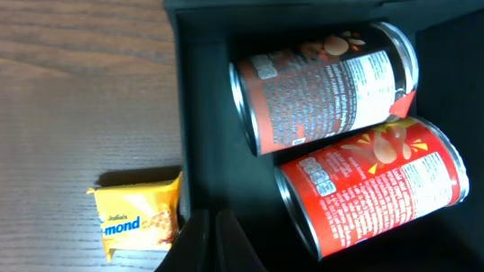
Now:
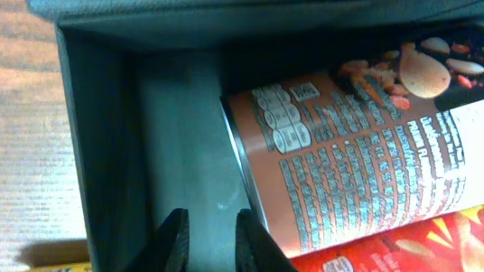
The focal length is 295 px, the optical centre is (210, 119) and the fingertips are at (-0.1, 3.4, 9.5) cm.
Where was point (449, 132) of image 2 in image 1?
[345, 70]
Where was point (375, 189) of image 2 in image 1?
[310, 98]
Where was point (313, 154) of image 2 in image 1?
[278, 80]
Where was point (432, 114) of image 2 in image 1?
[338, 62]
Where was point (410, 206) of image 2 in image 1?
[330, 111]
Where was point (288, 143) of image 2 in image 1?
[265, 75]
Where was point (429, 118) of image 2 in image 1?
[336, 64]
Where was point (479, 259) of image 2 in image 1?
[382, 147]
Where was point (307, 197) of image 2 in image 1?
[275, 101]
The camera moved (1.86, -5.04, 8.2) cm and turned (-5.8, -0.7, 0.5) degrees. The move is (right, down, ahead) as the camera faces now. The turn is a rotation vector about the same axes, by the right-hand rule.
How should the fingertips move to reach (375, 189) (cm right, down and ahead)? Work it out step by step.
Same point in image 1: (310, 98)
Lens distortion: small
Corrected for the turn = (310, 98) rotated by (5.8, 0.7, -0.5) degrees = (315, 67)
Disparity in y = 67 - 189 = -122 px
Pixels from centre = 67 - 119 = -52 px
Depth = (focal length * move down - pixels from centre * move ahead) / disparity = (295 * (-5.04) - (-52) * 8.2) / (-122) = (-1486.8 - (-426.4)) / (-122) = -1060.4 / (-122) = 8.7 cm
Right of the camera = (x - centre x) * depth / focal length = (375 - 210) * 8.7 / 295 = 4.9 cm
Down from the camera = (y - centre y) * depth / focal length = (189 - 119) * 8.7 / 295 = 2.1 cm
Offset = (right, down, depth) - fingertips = (4.9, 2.1, 8.7) - (-0.1, 3.4, 9.5) = (5.0, -1.3, -0.8) cm
Between the fingers? maybe
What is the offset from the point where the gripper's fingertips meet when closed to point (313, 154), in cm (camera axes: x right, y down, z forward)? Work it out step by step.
Same point in image 1: (278, 80)
Lens distortion: small
Corrected for the turn = (278, 80) rotated by (5.8, 0.7, -0.5) degrees = (283, 48)
Disparity in y = 48 - 154 = -106 px
Pixels from centre = 48 - 119 = -71 px
Depth = (focal length * move down - pixels from centre * move ahead) / disparity = (295 * (-5.04) - (-71) * 8.2) / (-106) = (-1486.8 - (-582.2)) / (-106) = -904.6 / (-106) = 8.5 cm
Right of the camera = (x - centre x) * depth / focal length = (313 - 210) * 8.5 / 295 = 3.0 cm
Down from the camera = (y - centre y) * depth / focal length = (154 - 119) * 8.5 / 295 = 1.0 cm
Offset = (right, down, depth) - fingertips = (3.0, 1.0, 8.5) - (-0.1, 3.4, 9.5) = (3.1, -2.4, -1.0) cm
Between the fingers? no
